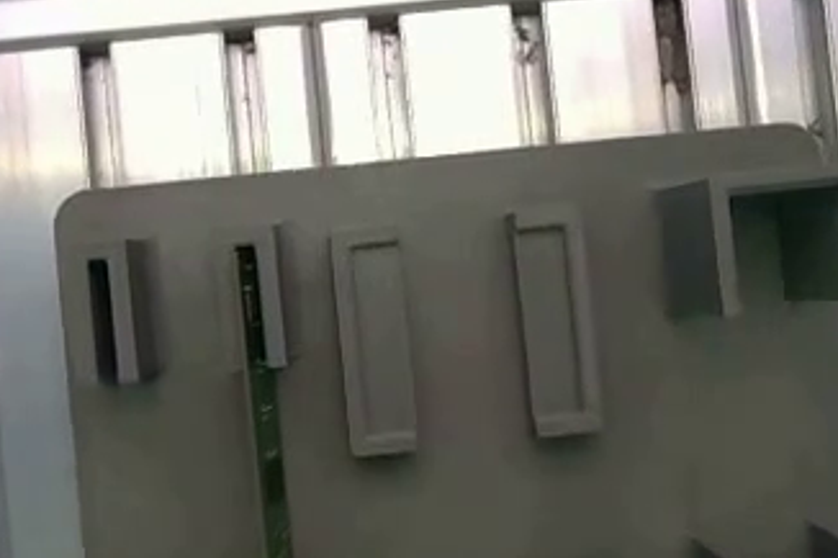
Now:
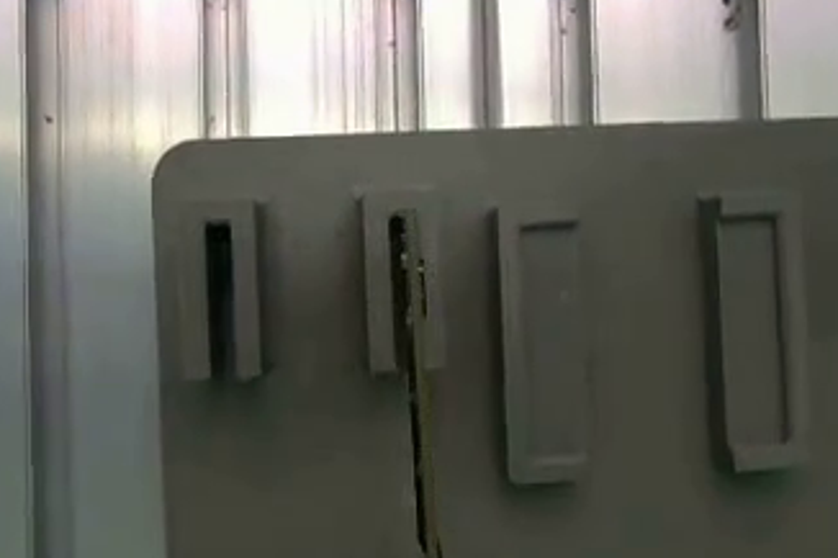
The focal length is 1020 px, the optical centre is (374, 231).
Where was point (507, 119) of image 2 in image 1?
[339, 155]
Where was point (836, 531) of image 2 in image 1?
[636, 478]
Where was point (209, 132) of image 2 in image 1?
[96, 184]
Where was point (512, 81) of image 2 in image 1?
[342, 121]
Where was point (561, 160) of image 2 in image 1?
[381, 189]
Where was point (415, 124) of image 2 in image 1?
[264, 164]
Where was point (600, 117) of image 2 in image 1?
[416, 147]
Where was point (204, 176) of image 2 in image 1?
[89, 223]
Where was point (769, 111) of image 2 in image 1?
[560, 132]
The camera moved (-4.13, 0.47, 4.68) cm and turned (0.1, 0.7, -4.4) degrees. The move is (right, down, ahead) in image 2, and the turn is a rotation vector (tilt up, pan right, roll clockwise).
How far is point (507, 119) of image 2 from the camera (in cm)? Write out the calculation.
In image 1: (339, 155)
Lens distortion: small
With the camera's turn undone = (339, 155) rotated by (-0.1, -0.7, 4.4) degrees = (332, 154)
Disparity in x = 332 − 507 = -175 px
Pixels from centre = 332 − 374 = -42 px
Depth = (focal length × move right − pixels from centre × move ahead) ÷ disparity = (1020 × (-4.13) − (-42) × 4.68) ÷ (-175) = (-4212.6 − (-196.56)) ÷ (-175) = -4016.04 ÷ (-175) = 22.9 cm
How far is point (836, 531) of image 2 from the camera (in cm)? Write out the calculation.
In image 1: (636, 478)
Lens distortion: small
With the camera's turn undone = (636, 478) rotated by (-0.1, -0.7, 4.4) degrees = (603, 498)
Disparity in x = 603 − 836 = -233 px
Pixels from centre = 603 − 374 = 229 px
Depth = (focal length × move right − pixels from centre × move ahead) ÷ disparity = (1020 × (-4.13) − 229 × 4.68) ÷ (-233) = (-4212.6 − 1071.72) ÷ (-233) = -5284.32 ÷ (-233) = 22.7 cm
